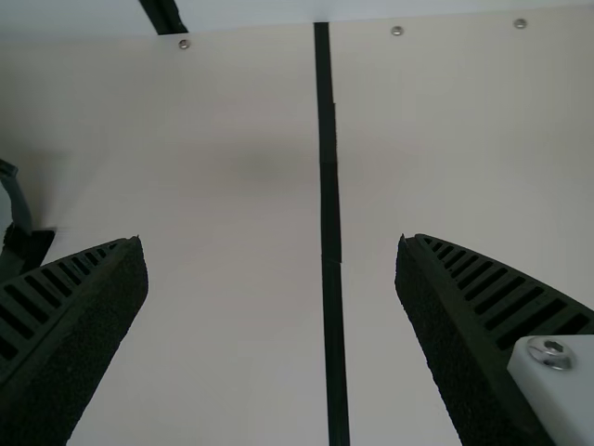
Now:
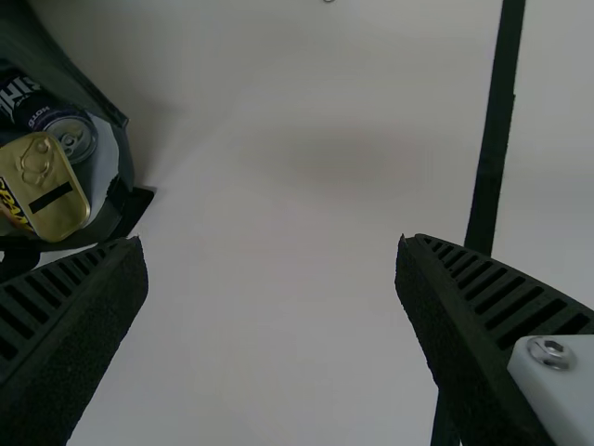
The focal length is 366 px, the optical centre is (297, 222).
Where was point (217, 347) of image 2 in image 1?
[142, 349]
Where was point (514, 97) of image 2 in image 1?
[334, 104]
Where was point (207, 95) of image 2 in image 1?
[89, 137]
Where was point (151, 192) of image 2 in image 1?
[52, 232]
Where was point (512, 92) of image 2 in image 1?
[332, 101]
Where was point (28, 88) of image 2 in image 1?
out of view
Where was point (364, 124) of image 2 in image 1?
[229, 140]
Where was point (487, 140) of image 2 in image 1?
[322, 137]
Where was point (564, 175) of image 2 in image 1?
[377, 153]
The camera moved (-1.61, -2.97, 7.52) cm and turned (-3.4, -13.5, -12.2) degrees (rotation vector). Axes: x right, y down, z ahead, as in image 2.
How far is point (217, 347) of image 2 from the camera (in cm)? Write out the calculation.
In image 1: (142, 349)
Lens distortion: small
Corrected for the turn = (142, 349) rotated by (3.4, 13.5, 12.2) degrees = (219, 293)
Parallax in y = 293 − 347 = -54 px
Pixels from centre = 293 − 222 = 71 px
Depth = (focal length × move down − pixels from centre × move ahead) / parallax = (366 × (-2.97) − 71 × 7.52) / (-54) = (-1087.02 − 533.92) / (-54) = -1620.94 / (-54) = 30.0 cm
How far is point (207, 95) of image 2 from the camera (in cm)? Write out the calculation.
In image 1: (89, 137)
Lens distortion: small
Corrected for the turn = (89, 137) rotated by (3.4, 13.5, 12.2) degrees = (211, 92)
Parallax in x = 211 − 207 = 4 px, too small to triangulate
Estimated depth ≈ 37.1 cm
